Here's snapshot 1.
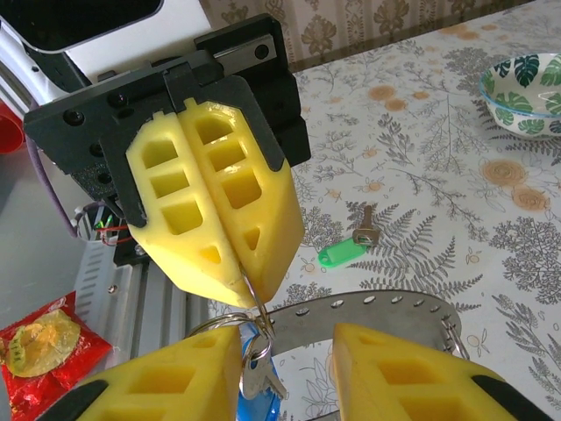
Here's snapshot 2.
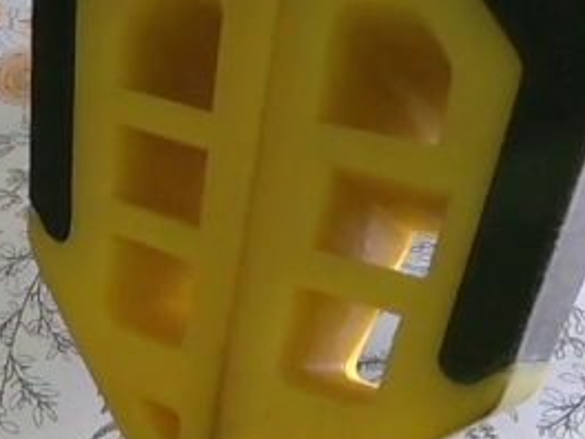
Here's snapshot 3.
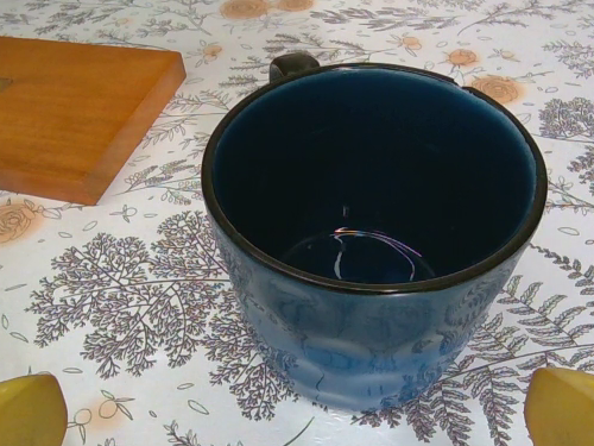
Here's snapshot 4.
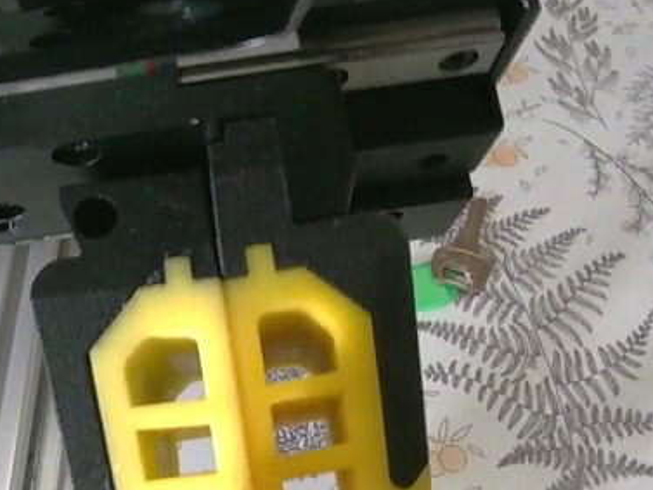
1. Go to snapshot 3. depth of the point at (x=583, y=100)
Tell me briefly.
Roughly 27.2 cm.
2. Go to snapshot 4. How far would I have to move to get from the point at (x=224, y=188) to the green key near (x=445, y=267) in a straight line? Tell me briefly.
Best guess: 22.2 cm.
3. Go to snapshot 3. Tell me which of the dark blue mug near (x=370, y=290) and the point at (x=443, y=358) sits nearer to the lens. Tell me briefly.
Should be the dark blue mug near (x=370, y=290).
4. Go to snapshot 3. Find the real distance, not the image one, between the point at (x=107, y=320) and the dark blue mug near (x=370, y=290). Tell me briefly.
Roughly 13.7 cm in a straight line.
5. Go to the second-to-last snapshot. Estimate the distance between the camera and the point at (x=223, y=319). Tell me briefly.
Close to 19.0 cm.
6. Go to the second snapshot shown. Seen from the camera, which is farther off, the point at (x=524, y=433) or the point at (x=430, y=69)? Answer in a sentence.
The point at (x=524, y=433) is farther.
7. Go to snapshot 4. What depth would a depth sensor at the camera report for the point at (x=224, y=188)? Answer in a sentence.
Its depth is about 9.3 cm.
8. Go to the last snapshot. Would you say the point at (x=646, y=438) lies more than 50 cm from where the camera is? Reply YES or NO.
NO
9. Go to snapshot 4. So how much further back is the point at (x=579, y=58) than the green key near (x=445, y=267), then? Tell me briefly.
8.0 cm, approximately.
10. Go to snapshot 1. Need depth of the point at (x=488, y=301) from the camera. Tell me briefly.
Estimated at 26.7 cm.
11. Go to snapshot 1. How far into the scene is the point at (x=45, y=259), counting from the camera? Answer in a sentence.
I'd estimate 41.8 cm.
